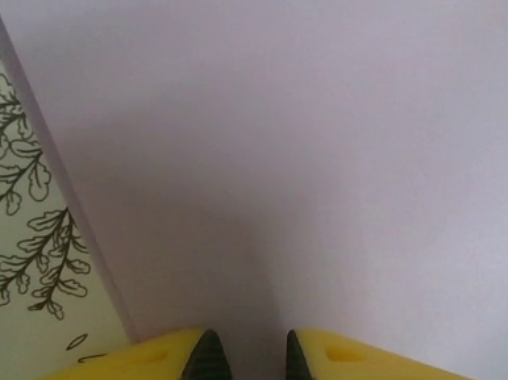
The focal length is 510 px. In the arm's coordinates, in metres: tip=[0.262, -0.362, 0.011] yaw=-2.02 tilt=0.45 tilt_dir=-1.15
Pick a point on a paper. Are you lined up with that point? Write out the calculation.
Paper: at (287, 57)
Spot straight below the gripper: (247, 351)
Gap right in the picture ≈ 0.007 m
Gap up in the picture ≈ 0.052 m
Picture right, in the arm's axes = (cos(yaw), sin(yaw)) = (cos(-2.02), sin(-2.02)) = (-0.434, -0.901)
Picture up, in the arm's axes = (-sin(yaw), cos(yaw)) = (0.901, -0.434)
Move = gap right × picture right + gap up × picture up = 0.007 × (-0.434, -0.901) + 0.052 × (0.901, -0.434) = (0.044, -0.029) m
Goal = tip + move = (0.262, -0.362) + (0.044, -0.029) = (0.306, -0.391) m
Distance to move = √(0.044² + (-0.029)²) = 0.053 m
Lined up (within 0.02 m)? 0.053 ≥ 0.02, so no
